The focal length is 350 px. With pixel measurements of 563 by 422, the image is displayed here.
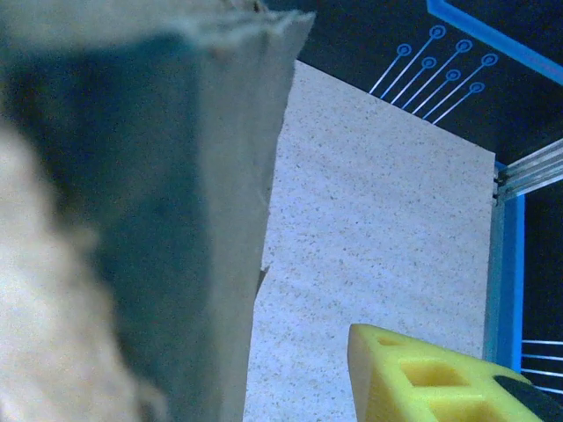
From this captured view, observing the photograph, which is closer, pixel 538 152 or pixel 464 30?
pixel 464 30

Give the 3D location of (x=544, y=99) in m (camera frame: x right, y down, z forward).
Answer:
(0.332, -0.146, 0.432)

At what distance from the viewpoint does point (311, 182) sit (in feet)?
1.418

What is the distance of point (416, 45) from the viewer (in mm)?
417

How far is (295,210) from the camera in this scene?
1.359 ft

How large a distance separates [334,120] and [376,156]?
7.5 cm

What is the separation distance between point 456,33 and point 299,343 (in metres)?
0.391

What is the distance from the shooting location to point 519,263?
49.8 centimetres

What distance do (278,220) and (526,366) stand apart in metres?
0.370

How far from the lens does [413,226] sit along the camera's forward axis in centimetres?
45.4

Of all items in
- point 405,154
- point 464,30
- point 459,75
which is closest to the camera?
point 464,30

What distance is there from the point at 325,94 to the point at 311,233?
0.671 feet

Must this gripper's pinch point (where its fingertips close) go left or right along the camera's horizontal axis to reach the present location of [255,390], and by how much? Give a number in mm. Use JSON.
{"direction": "left", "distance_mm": 29}

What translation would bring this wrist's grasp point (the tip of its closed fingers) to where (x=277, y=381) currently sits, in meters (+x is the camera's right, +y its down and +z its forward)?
(-0.007, 0.136, 0.258)

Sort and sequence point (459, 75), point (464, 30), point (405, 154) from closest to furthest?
1. point (464, 30)
2. point (459, 75)
3. point (405, 154)

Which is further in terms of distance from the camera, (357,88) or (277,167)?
(357,88)

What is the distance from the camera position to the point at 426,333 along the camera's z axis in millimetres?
413

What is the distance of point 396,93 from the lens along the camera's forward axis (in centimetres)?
49.1

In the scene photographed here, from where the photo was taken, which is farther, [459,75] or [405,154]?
[405,154]

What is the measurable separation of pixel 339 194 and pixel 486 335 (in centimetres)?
26.7

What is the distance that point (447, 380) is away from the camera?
0.068 m

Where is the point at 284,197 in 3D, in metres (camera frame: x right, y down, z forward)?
(0.002, -0.021, 0.415)

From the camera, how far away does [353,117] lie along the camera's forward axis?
1.581 feet

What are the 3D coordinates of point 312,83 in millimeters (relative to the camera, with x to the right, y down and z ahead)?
(42, -184, 481)

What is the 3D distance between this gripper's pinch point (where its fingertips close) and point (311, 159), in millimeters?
366

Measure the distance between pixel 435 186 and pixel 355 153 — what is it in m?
0.126

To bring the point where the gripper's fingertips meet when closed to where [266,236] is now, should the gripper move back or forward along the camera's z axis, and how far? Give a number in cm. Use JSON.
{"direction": "forward", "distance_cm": 30.2}
